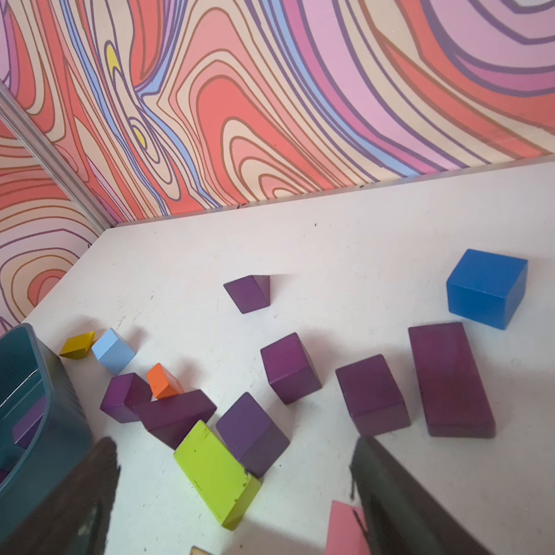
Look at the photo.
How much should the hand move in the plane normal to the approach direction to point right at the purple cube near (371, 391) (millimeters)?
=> Right 76 millimeters, down 44 millimeters
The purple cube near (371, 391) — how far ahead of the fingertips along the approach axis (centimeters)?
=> 6.7 centimeters
